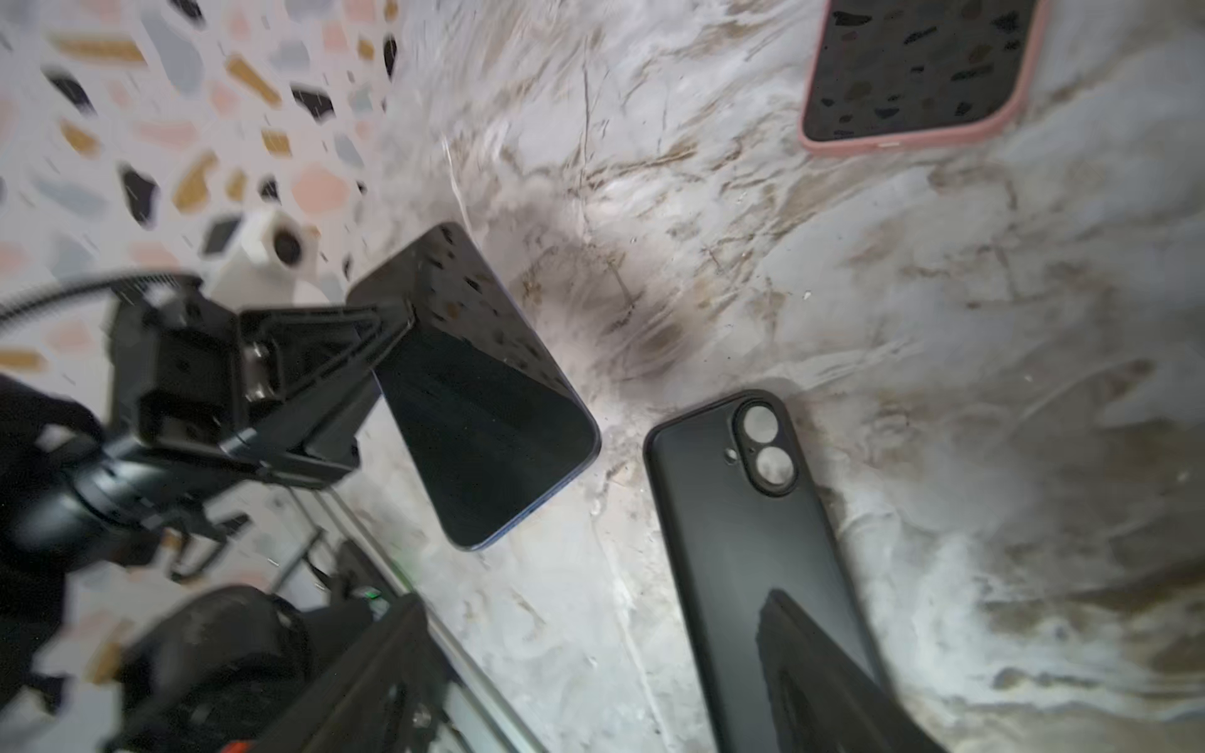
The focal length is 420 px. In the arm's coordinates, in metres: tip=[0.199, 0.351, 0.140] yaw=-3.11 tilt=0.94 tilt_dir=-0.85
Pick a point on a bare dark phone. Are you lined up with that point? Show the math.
Bare dark phone: at (750, 542)
Spot straight below the gripper: (771, 540)
Error right in the picture ≈ -0.009 m
Error up in the picture ≈ -0.002 m
Picture right, in the arm's axes = (cos(yaw), sin(yaw)) = (cos(-3.11), sin(-3.11)) = (-1.000, -0.032)
Picture up, in the arm's axes = (-sin(yaw), cos(yaw)) = (0.032, -1.000)
Move = error right × picture right + error up × picture up = -0.009 × (-1.000, -0.032) + (-0.002) × (0.032, -1.000) = (0.009, 0.002) m
Target = tip + move = (0.199, 0.351) + (0.009, 0.002) = (0.208, 0.353) m
Distance to move = √(0.009² + 0.002²) = 0.009 m
Lined up (within 0.02 m)? 0.009 < 0.02, so yes
